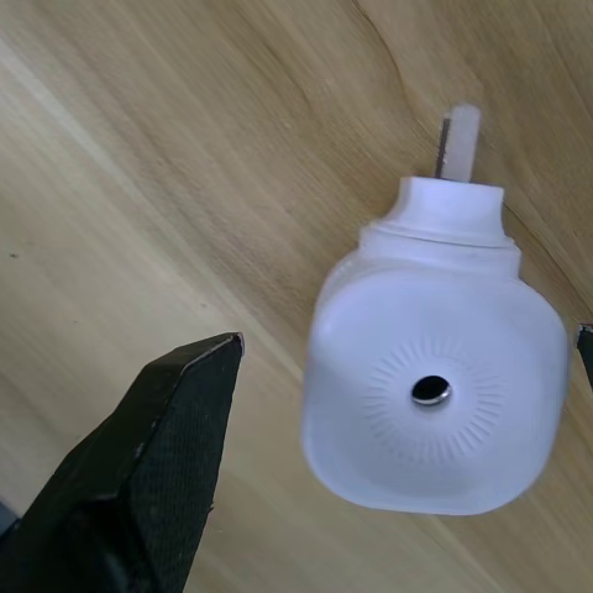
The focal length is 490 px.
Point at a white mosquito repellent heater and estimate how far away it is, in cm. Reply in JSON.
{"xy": [433, 391], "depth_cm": 9.0}
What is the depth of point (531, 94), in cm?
11.2
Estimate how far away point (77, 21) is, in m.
0.107
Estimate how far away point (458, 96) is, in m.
0.112
